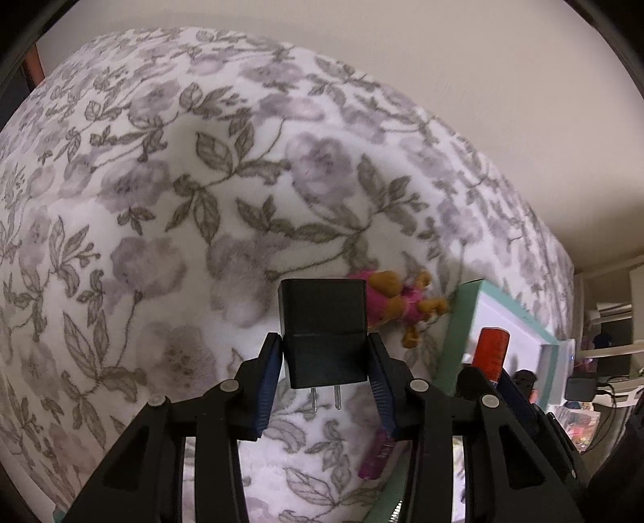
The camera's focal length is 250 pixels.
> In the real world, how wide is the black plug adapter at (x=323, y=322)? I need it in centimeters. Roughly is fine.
About 4 centimetres.
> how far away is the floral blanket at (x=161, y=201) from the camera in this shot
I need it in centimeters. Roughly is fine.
About 16 centimetres.
